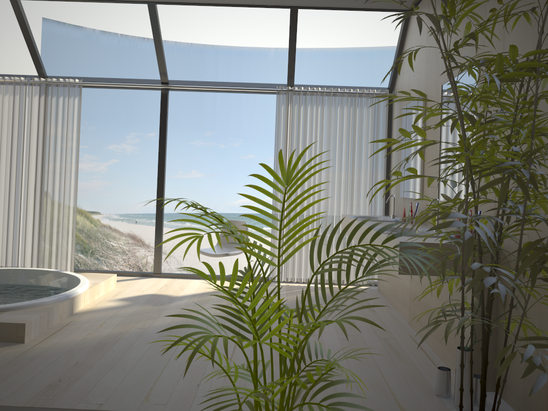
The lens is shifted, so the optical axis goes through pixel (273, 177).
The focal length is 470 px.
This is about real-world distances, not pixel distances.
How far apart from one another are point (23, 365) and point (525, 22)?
10.5 feet

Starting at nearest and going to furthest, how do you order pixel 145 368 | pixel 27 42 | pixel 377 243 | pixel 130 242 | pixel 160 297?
pixel 145 368 → pixel 377 243 → pixel 160 297 → pixel 27 42 → pixel 130 242

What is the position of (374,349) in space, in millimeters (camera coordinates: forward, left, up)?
(3095, -656, -1128)

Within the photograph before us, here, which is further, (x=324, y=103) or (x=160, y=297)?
(x=324, y=103)

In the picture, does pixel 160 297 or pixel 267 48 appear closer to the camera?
pixel 160 297

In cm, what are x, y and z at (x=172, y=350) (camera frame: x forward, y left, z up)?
(295, 63, -108)

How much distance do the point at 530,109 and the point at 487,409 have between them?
5.43ft

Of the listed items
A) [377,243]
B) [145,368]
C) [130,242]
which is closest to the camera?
[145,368]

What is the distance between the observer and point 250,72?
15.5 m

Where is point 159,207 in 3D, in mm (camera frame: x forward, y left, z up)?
(5161, 1245, -336)

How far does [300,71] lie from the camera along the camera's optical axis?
15.4 m

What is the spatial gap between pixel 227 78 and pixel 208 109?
3.98 ft

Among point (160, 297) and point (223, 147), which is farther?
point (223, 147)

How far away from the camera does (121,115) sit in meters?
14.7

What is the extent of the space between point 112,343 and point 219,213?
40.6 feet

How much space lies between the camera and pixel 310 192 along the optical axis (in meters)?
5.01

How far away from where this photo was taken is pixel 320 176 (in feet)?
16.5

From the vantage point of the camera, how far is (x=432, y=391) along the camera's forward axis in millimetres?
2486

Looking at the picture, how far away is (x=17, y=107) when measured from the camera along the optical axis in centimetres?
511

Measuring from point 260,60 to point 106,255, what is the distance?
309 inches

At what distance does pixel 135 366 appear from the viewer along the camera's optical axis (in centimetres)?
266

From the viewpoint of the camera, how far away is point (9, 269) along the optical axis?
4514mm

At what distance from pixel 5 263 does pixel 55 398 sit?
3395mm
